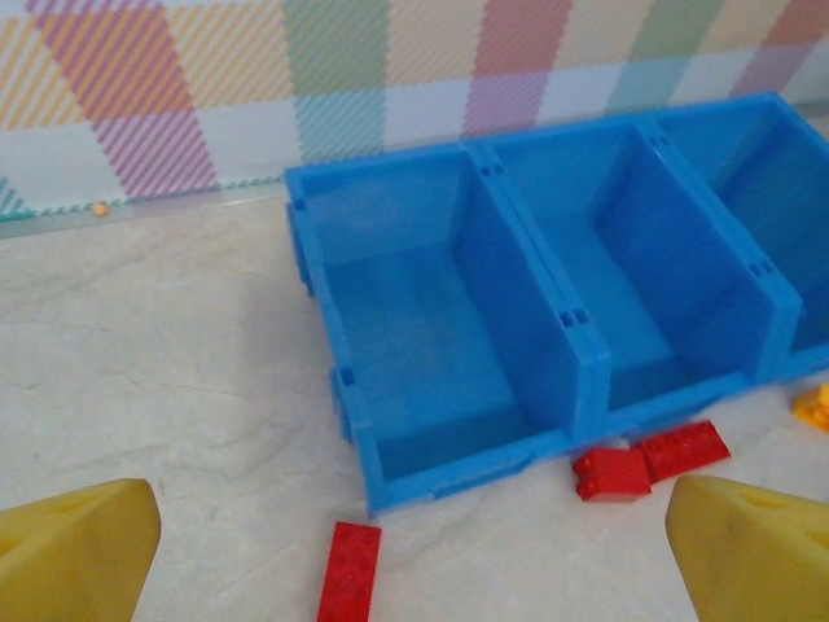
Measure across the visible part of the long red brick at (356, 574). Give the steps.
True size ~ 3.1 cm
Opposite edges: (326, 570), (375, 577)
Size in pixels = sqrt((375 - 326)**2 + (577 - 570)**2) = 49 px
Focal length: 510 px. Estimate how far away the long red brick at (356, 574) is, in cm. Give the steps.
Depth = focal length * true size / size in pixels = 510 * 3.1 / 49 = 32.3 cm
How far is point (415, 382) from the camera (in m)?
0.408
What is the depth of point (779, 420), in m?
0.419
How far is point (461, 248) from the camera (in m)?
0.451
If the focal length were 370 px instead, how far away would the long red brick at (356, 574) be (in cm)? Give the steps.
Depth = focal length * true size / size in pixels = 370 * 3.1 / 49 = 23.4 cm
